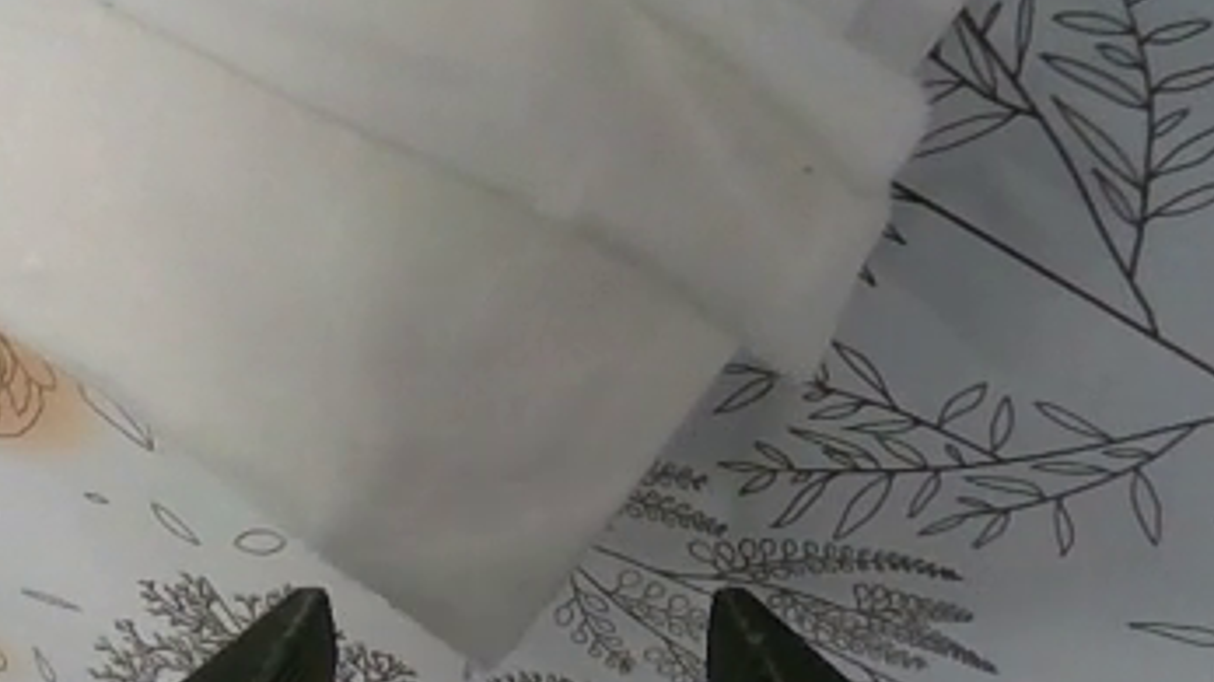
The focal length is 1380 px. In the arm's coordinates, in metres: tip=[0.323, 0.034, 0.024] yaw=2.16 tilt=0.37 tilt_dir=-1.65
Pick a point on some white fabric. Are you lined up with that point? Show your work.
White fabric: pixel (313, 5)
Going straight down, the gripper lands at: (516, 618)
Gap right in the image: about -0.020 m
Gap up in the image: about 0.064 m
Image right, in the arm's axes = (cos(yaw), sin(yaw)) = (cos(2.16), sin(2.16)) = (-0.556, 0.831)
Image up, in the arm's axes = (-sin(yaw), cos(yaw)) = (-0.831, -0.556)
Move = gap right * image right + gap up * image up = -0.020 * (-0.556, 0.831) + 0.064 * (-0.831, -0.556) = (-0.042, -0.052) m
New position = tip + move = (0.323, 0.034) + (-0.042, -0.052) = (0.281, -0.018) m
Length of the move = sqrt((-0.042)^2 + (-0.052)^2) = 0.067 m
Lined up (within 0.02 m)? 0.067 >= 0.02, so no
